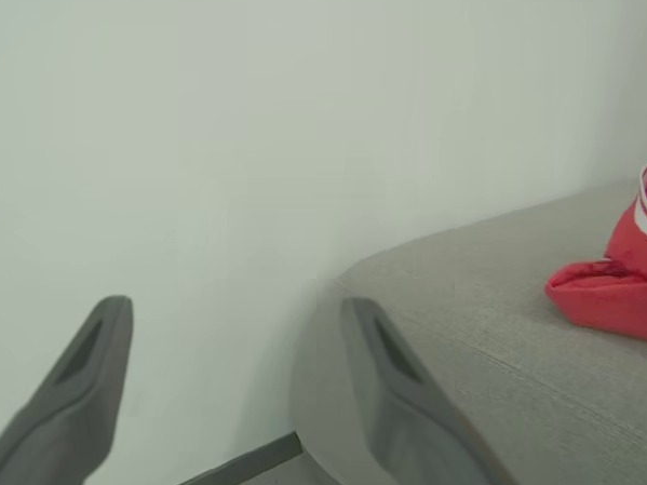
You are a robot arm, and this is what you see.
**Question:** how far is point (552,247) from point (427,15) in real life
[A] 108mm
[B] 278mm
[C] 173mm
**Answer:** [B]

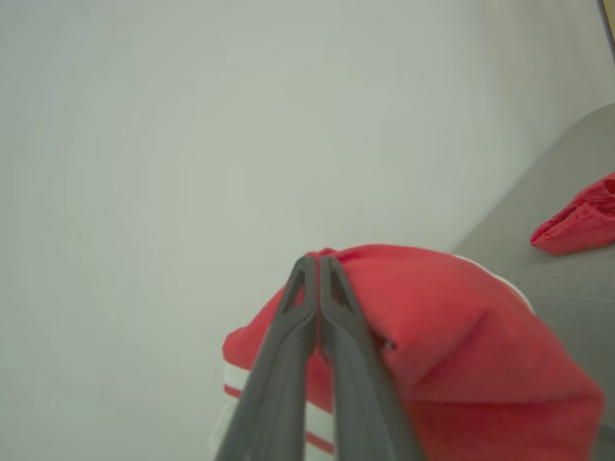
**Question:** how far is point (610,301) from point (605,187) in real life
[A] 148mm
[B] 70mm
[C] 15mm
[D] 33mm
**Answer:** [A]

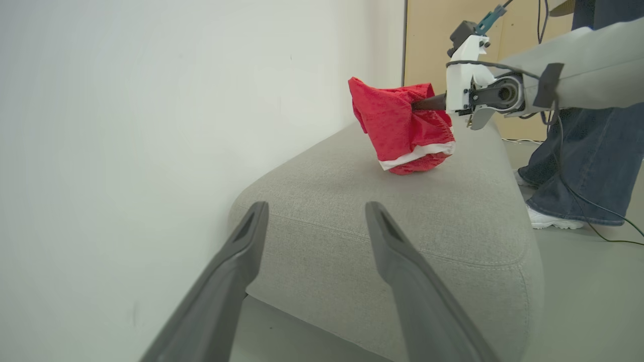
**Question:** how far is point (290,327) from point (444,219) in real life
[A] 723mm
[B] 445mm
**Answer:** [B]

